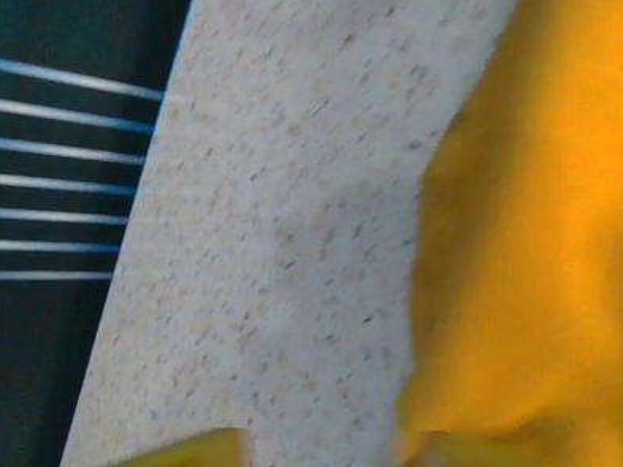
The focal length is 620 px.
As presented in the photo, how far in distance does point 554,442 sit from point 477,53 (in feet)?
0.323

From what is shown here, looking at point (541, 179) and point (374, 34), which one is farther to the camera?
point (374, 34)

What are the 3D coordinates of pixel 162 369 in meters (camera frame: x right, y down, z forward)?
(-0.069, 0.063, 0.288)

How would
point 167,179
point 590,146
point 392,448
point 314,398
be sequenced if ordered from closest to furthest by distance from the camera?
point 590,146 → point 392,448 → point 314,398 → point 167,179

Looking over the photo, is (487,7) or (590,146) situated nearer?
(590,146)

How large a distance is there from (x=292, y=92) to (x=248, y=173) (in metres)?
0.038

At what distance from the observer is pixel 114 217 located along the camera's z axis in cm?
33.9

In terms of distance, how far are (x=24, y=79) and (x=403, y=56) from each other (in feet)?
0.607

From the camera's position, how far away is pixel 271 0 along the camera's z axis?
0.231 metres

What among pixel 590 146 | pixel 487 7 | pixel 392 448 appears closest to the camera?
pixel 590 146

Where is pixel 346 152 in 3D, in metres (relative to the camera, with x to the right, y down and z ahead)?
(0.011, -0.026, 0.199)

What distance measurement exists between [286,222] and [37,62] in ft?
0.482

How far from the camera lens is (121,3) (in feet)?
0.937

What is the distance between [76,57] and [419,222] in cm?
19.5

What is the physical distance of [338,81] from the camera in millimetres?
203

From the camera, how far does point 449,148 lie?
0.538ft

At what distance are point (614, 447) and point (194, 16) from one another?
234 mm

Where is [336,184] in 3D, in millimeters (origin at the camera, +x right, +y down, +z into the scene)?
(8, -16, 202)

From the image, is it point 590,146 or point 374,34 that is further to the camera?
point 374,34

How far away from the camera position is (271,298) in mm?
227

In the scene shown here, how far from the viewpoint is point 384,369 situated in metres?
0.185

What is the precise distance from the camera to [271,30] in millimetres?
231

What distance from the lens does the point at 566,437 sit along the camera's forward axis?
4.97 inches
